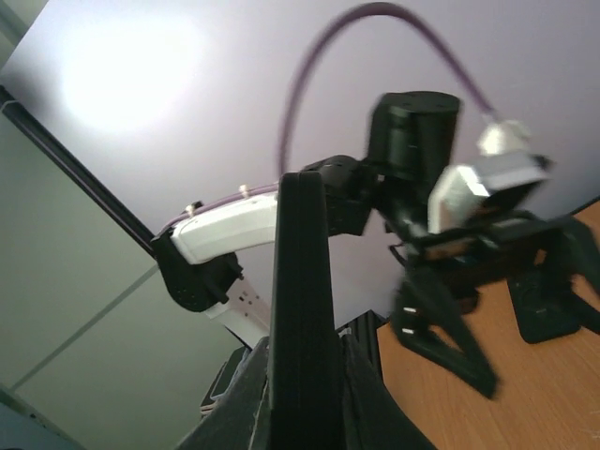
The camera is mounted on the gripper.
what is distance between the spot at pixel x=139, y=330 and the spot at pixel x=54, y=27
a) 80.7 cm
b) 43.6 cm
a
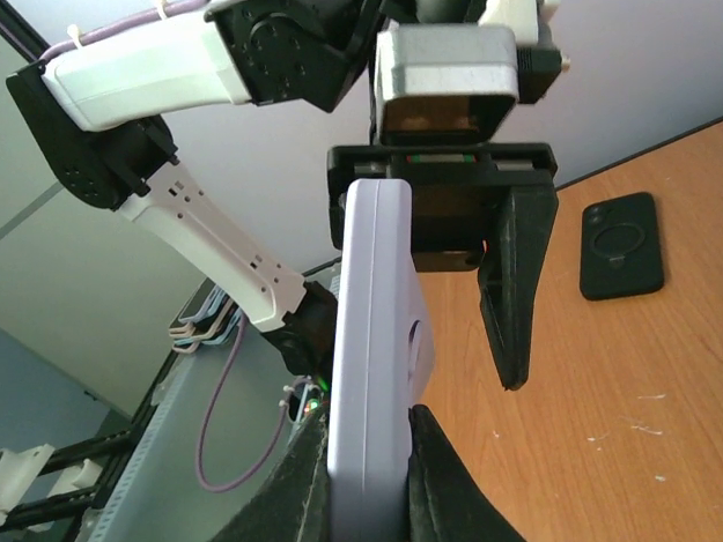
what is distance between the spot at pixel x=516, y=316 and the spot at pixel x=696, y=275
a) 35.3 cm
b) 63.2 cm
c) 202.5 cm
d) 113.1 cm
a
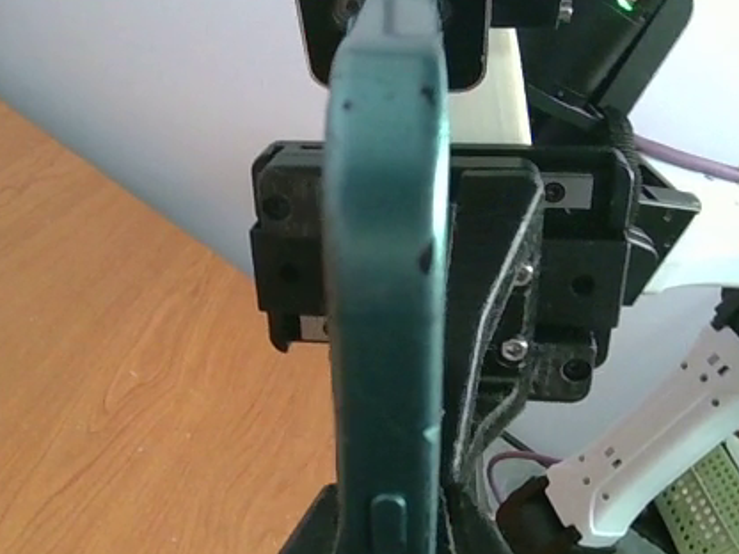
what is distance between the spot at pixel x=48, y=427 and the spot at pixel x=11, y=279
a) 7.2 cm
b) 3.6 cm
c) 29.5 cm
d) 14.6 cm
d
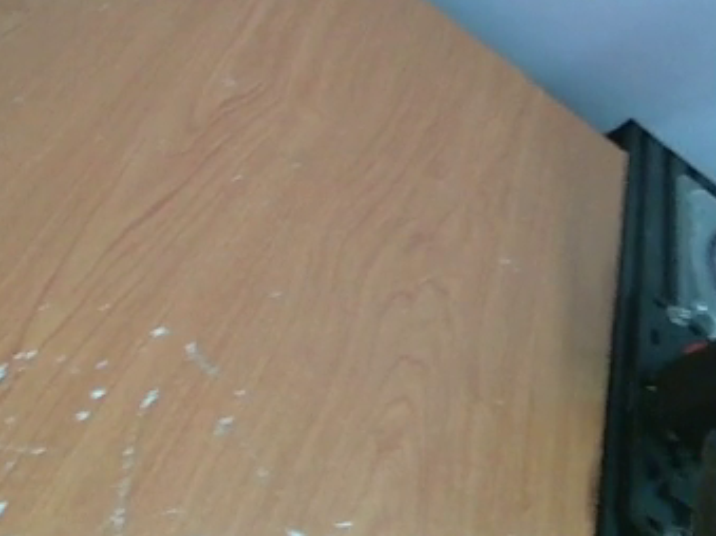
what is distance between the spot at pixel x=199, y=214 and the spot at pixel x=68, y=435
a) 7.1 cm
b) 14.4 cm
b
